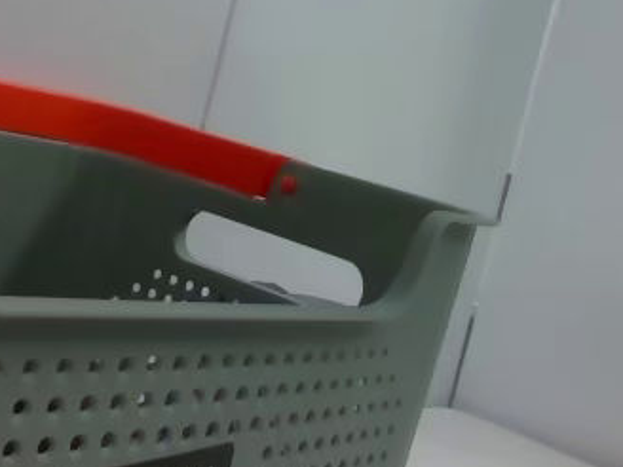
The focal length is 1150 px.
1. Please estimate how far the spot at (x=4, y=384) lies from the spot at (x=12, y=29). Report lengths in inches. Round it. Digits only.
13
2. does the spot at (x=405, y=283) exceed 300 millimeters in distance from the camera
yes
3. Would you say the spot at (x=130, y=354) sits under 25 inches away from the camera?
yes
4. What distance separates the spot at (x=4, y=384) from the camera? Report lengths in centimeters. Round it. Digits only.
28
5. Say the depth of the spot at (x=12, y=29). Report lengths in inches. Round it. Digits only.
22
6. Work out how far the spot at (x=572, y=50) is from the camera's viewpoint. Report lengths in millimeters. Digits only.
952
